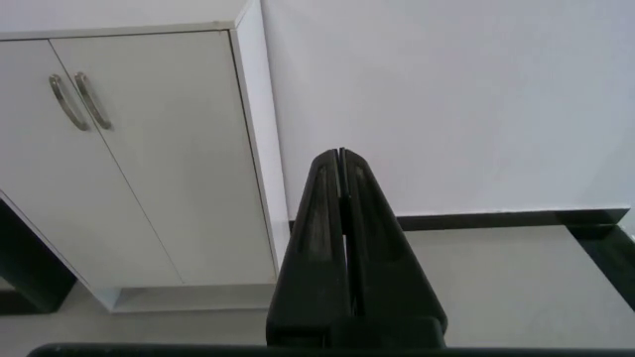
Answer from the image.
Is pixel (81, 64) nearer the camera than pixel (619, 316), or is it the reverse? pixel (81, 64)
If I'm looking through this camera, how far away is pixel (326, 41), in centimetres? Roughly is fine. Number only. 87
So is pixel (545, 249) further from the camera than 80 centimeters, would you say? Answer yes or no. Yes.
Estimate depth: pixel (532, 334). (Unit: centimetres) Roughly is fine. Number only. 102
